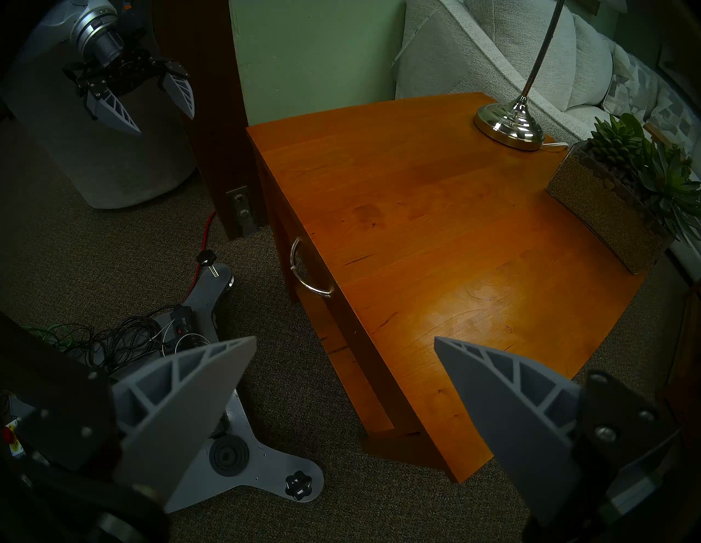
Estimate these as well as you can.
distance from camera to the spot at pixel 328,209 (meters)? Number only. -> 0.338
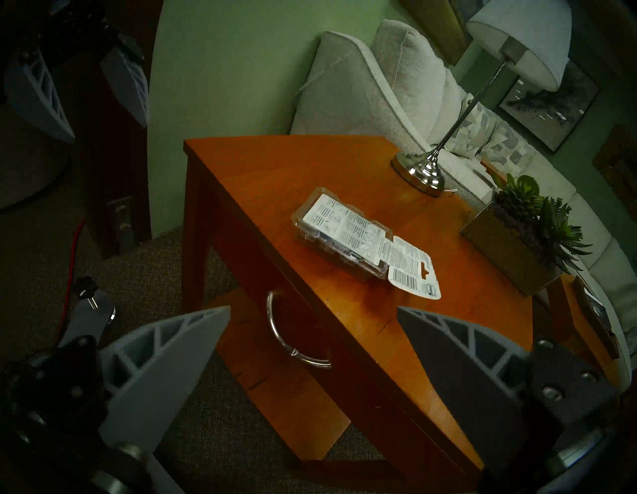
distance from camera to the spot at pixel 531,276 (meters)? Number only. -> 0.413
